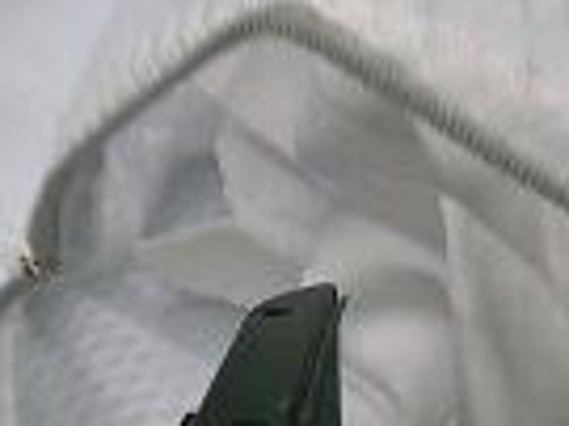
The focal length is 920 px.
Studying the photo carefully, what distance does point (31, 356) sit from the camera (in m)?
0.220

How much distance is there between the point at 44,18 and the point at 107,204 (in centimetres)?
12.9

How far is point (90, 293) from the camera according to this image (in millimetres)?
229

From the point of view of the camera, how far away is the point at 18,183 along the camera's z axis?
0.272m

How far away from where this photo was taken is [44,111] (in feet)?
0.965

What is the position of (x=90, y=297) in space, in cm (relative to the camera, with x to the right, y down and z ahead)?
(-4.6, 2.1, 22.8)

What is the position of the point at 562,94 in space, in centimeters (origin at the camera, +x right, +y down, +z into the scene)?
(3.3, -1.4, 10.6)

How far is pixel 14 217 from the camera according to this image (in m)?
0.261

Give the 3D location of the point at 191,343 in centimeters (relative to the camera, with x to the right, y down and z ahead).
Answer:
(-2.1, 3.0, 21.3)

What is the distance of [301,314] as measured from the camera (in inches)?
3.88

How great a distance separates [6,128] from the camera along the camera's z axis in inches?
11.48

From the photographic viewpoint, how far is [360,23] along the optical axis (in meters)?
0.117

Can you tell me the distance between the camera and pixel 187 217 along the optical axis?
0.230 meters
